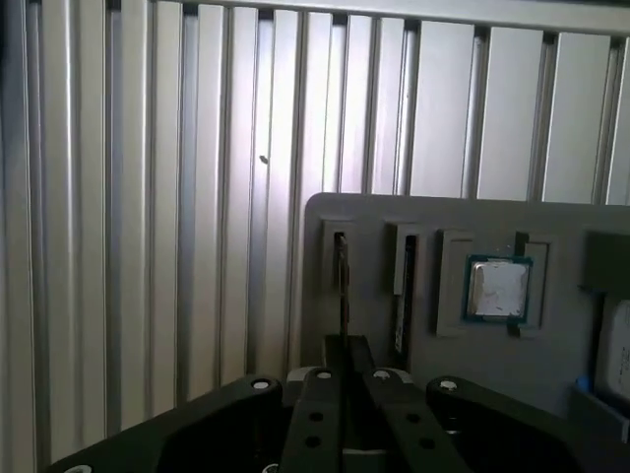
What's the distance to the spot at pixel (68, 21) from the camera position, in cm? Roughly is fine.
~20 cm

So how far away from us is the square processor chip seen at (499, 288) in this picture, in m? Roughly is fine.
~0.21 m

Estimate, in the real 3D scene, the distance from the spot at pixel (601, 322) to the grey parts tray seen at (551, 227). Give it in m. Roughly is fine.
~0.07 m

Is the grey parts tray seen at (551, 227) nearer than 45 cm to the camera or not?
Yes

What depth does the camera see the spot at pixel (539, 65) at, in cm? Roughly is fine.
~22 cm

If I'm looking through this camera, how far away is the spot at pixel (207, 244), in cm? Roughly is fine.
~22 cm

